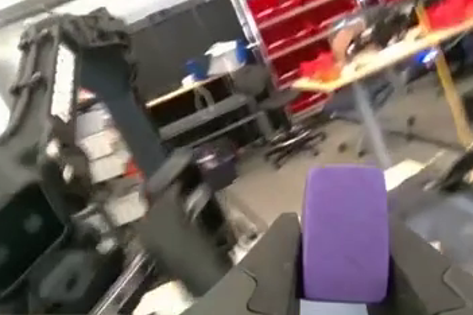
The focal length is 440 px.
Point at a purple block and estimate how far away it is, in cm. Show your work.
Location: (347, 217)
Endpoints: (345, 166), (345, 302)
Size in pixels = 302 − 166 = 136 px
Physical size ≈ 2.5 cm
Depth = focal length × physical size / size in pixels = 440 × 2.5 / 136 = 8.1 cm
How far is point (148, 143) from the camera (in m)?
0.538
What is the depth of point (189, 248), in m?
0.227
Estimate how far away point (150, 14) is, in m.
4.053
